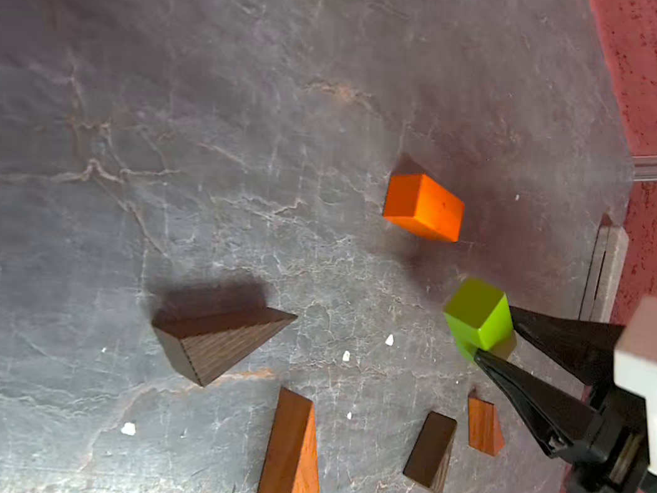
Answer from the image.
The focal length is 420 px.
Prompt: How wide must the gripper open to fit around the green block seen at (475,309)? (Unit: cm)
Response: 3.9cm

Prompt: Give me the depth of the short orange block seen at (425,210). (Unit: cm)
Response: 29.2cm

